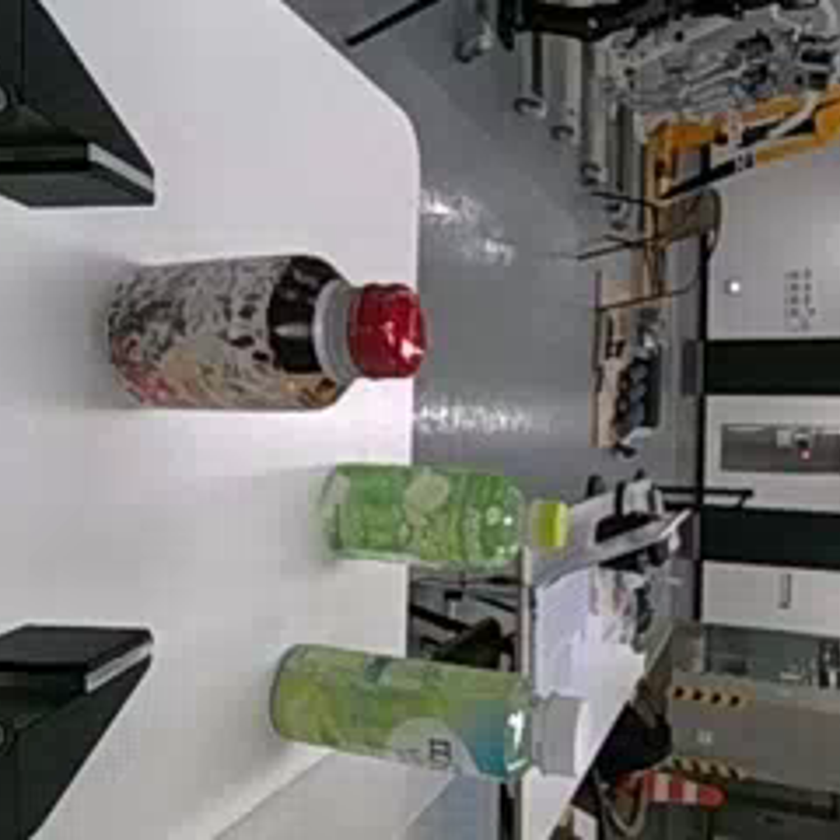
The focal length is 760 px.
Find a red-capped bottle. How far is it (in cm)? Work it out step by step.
Location: (239, 334)
Edge pixels: (267, 260), (267, 407)
Apparent span = 407 − 260 = 147 px
Real span ≈ 5.8 cm
Depth = focal length × real span / apparent span = 760 × 5.8 / 147 = 30.0 cm
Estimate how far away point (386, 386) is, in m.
0.564
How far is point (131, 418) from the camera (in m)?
0.335
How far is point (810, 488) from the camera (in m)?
8.445
